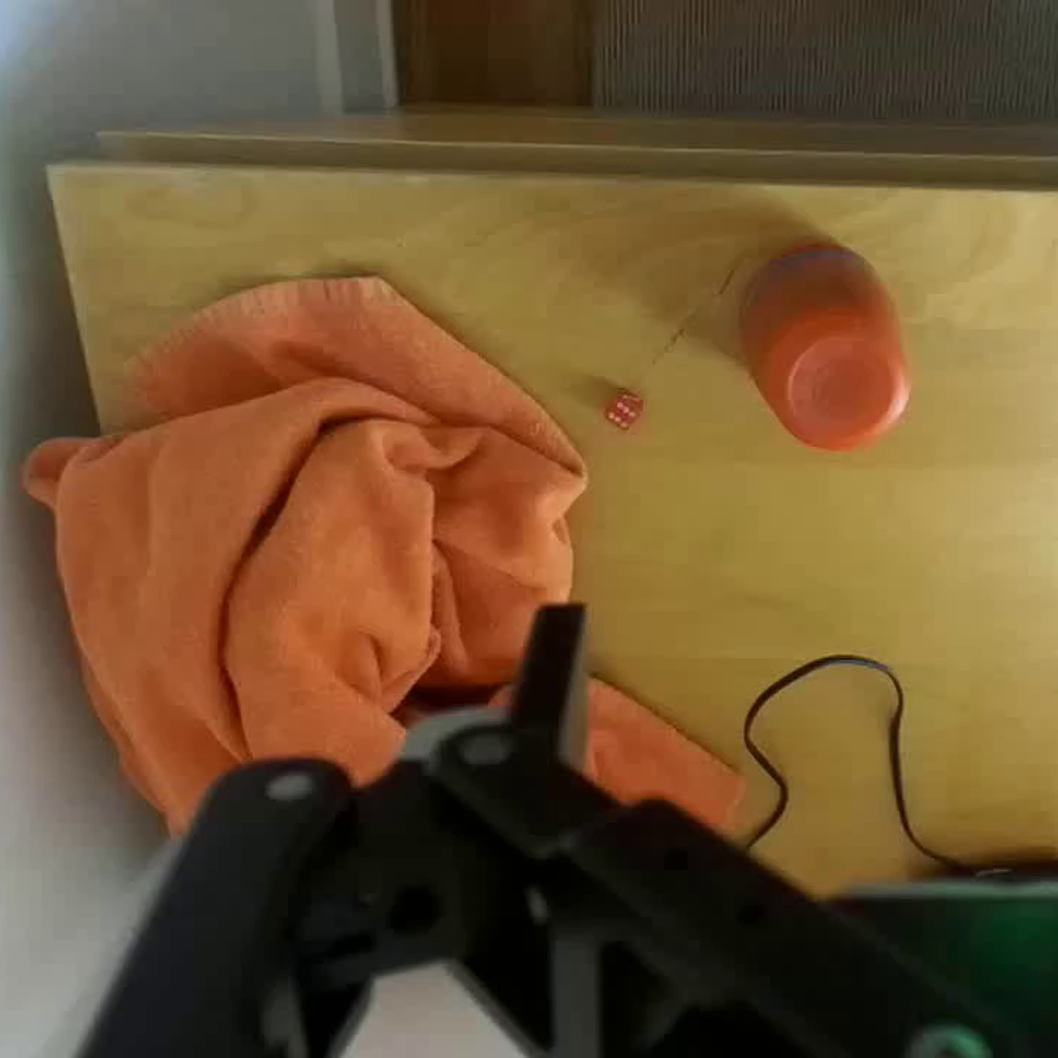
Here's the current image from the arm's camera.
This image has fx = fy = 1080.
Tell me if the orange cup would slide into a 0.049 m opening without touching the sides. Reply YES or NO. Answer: NO.
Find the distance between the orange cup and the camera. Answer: Its depth is about 0.438 m.
